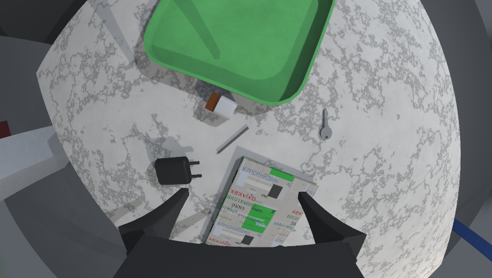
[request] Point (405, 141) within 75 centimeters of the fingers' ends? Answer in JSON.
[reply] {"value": true}
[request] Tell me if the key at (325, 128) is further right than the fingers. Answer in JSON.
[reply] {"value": true}
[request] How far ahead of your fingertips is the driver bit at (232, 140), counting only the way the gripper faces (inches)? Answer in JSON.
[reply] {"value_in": 3.3}
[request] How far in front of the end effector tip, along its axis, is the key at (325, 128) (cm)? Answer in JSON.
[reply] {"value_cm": 8.8}
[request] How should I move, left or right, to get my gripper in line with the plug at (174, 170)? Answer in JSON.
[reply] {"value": "left"}
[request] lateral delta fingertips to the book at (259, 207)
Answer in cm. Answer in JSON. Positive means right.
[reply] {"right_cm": 2.1}
